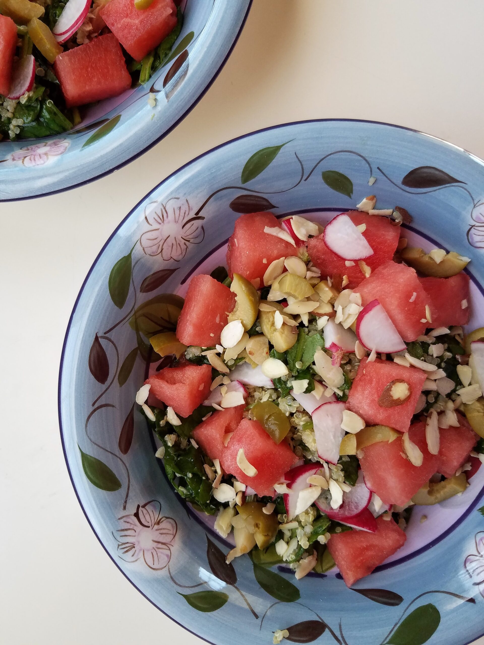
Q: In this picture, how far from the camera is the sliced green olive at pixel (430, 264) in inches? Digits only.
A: 10.4
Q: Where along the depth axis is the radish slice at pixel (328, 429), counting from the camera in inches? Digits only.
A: 10.2
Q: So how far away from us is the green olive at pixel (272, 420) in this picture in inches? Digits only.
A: 10.4
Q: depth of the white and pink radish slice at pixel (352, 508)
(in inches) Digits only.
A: 10.6
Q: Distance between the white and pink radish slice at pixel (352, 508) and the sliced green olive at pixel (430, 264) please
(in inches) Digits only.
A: 4.3
